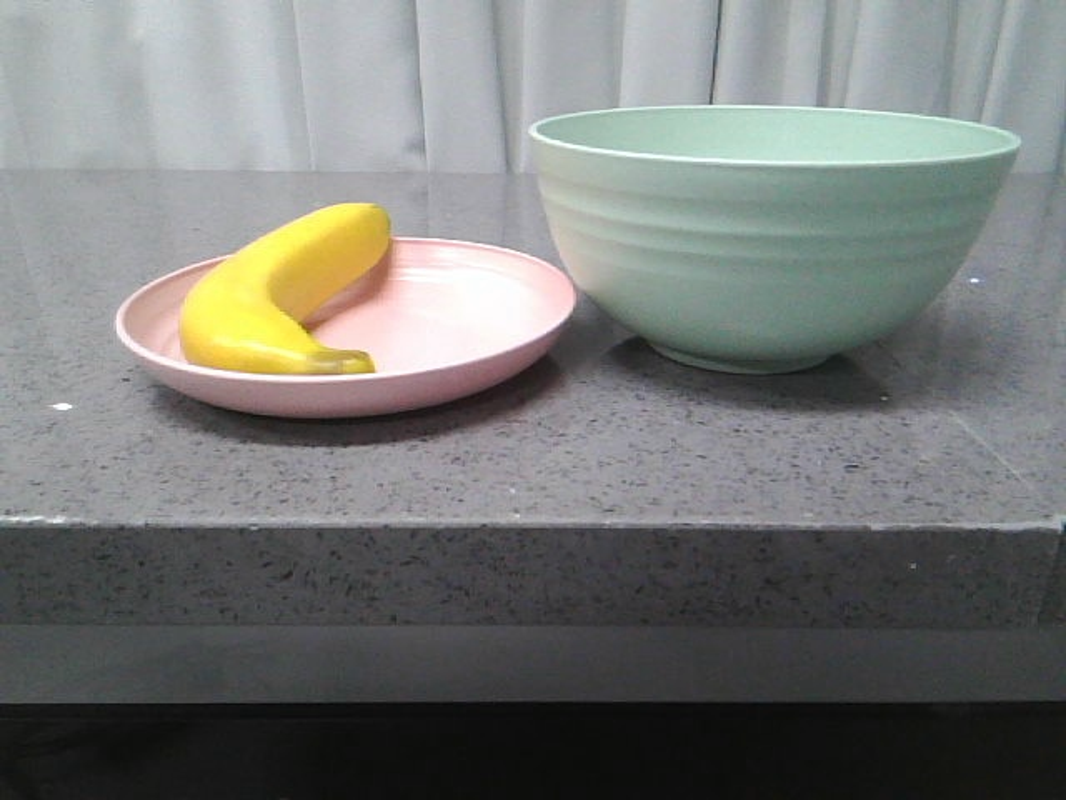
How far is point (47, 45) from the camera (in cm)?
79.4
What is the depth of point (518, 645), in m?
0.293
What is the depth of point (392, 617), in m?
0.264
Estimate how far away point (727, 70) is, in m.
0.796
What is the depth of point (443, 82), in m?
0.796
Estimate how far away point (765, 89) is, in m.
0.812
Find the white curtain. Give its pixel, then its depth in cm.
(85, 84), 80.5 cm
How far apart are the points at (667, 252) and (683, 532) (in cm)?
10.3
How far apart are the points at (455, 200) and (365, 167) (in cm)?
9.7
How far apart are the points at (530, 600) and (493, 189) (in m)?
0.645
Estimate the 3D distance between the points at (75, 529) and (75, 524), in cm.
0.2
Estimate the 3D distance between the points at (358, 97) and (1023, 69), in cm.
64.5
